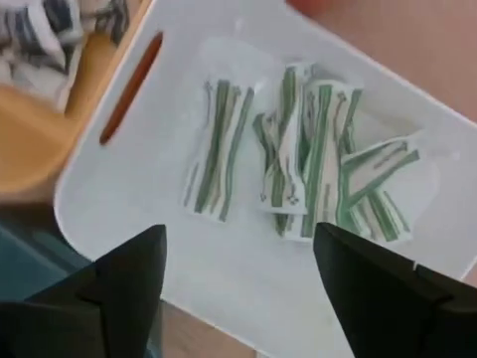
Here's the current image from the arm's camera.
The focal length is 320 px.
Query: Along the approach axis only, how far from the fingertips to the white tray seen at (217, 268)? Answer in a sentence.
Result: The forward distance from the fingertips along the gripper's axis to the white tray seen at (217, 268) is 0.083 m.
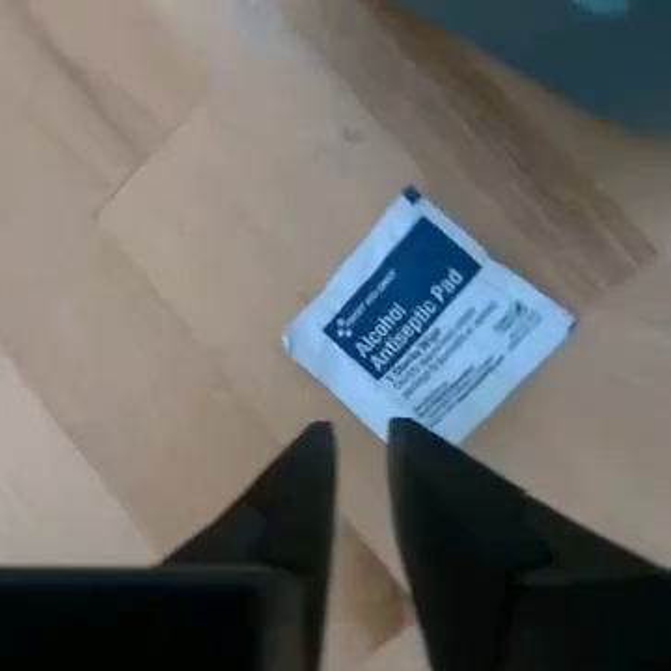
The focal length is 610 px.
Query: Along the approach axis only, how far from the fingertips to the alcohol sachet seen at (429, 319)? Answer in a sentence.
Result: The forward distance from the fingertips along the gripper's axis to the alcohol sachet seen at (429, 319) is 0.032 m.
